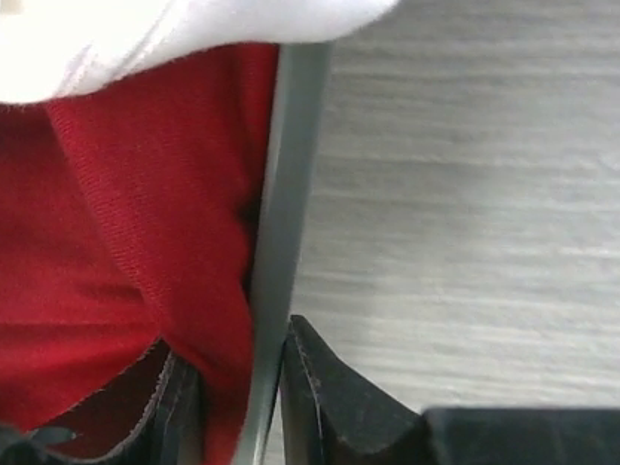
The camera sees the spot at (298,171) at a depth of 11.2 cm.
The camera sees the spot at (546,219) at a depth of 16.5 cm.
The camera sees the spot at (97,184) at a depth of 10.4 cm.
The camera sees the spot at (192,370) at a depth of 9.6 cm.
